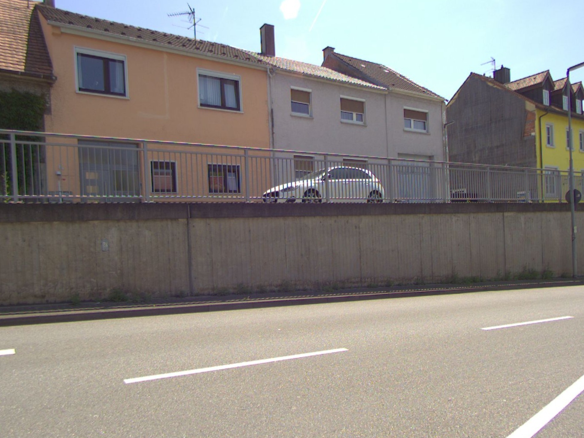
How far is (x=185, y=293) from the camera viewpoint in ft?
30.2

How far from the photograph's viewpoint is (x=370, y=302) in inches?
382

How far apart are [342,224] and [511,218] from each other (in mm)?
8226

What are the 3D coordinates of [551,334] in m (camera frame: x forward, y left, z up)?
(6.95, -4.15, -1.78)

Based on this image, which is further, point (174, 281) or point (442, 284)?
point (442, 284)

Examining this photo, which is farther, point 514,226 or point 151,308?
point 514,226

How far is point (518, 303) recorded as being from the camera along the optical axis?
10.2 m

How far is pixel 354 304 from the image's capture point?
9.42 m

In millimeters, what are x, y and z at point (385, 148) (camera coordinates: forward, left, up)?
(23578, -5071, 3688)

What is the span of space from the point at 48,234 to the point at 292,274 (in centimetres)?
568

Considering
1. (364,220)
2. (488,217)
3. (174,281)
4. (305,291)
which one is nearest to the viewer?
(174,281)

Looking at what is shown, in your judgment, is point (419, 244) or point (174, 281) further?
point (419, 244)

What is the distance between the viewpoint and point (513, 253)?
16.4 m

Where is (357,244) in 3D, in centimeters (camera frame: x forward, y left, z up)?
(1210, -185, -71)

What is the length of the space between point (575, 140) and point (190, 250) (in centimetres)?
3919

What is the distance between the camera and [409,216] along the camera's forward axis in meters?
13.3

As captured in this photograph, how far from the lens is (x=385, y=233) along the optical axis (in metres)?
12.7

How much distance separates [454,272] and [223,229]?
333 inches

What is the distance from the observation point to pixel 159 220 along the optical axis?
29.5ft

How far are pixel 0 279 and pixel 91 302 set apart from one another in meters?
1.59

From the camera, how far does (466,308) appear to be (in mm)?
9318

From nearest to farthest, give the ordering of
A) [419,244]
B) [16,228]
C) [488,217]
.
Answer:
1. [16,228]
2. [419,244]
3. [488,217]

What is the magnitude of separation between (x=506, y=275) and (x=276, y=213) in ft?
33.2
